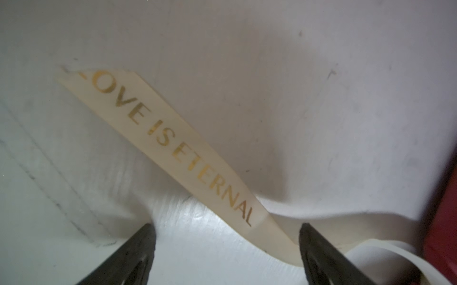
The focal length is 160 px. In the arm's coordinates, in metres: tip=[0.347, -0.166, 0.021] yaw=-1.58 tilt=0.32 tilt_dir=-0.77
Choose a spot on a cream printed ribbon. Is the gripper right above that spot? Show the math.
Cream printed ribbon: pixel (115, 92)
Spot straight below the gripper: (222, 220)
Gap right in the picture ≈ -0.052 m
Gap up in the picture ≈ 0.075 m
Picture right, in the arm's axes = (cos(yaw), sin(yaw)) = (cos(-1.58), sin(-1.58)) = (-0.009, -1.000)
Picture up, in the arm's axes = (-sin(yaw), cos(yaw)) = (1.000, -0.009)
Move = gap right · picture right + gap up · picture up = -0.052 · (-0.009, -1.000) + 0.075 · (1.000, -0.009) = (0.075, 0.051) m
New position = tip + move = (0.347, -0.166) + (0.075, 0.051) = (0.422, -0.115) m
Length of the move = √(0.075² + 0.051²) = 0.091 m
Lined up (within 0.02 m)? 0.091 ≥ 0.02, so no
